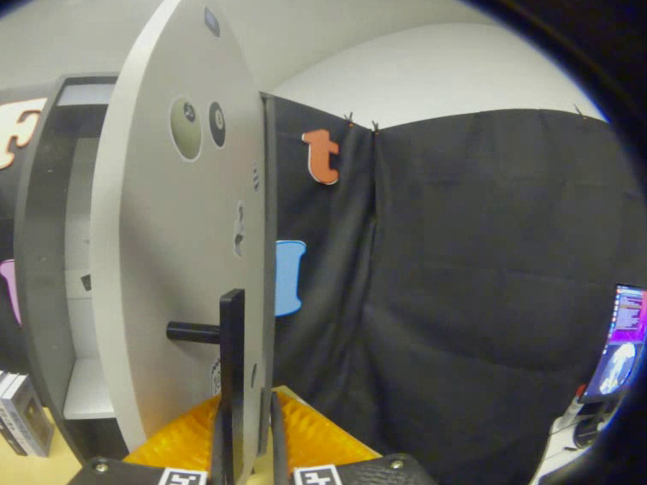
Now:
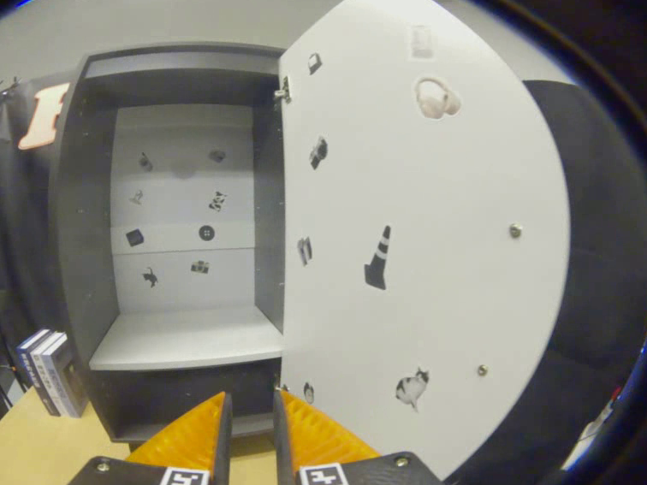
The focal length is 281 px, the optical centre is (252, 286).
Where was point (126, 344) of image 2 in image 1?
[91, 391]
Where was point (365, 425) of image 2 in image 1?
hidden
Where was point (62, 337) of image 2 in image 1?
[17, 379]
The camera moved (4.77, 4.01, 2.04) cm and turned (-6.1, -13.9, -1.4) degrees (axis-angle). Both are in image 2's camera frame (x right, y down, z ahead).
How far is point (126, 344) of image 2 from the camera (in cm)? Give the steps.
In image 1: (91, 391)
Lens distortion: too large to triangulate
Depth by eye ≈ 47.2 cm
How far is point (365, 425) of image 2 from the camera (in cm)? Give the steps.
In image 1: hidden, so can't triangulate
Depth by eye ≈ 24.8 cm
